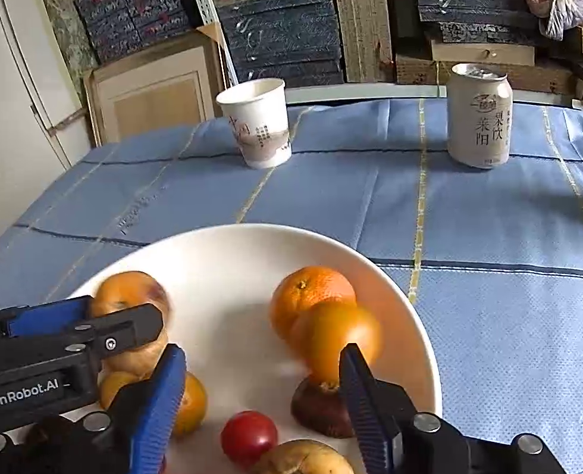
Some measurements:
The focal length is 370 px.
the counter at [530, 330] distance to camera = 182 millimeters
the small orange at [337, 333] distance to camera = 146 millimeters
the surface at [279, 354] distance to camera = 203 millimeters
the surface at [402, 278] distance to camera = 237 millimeters
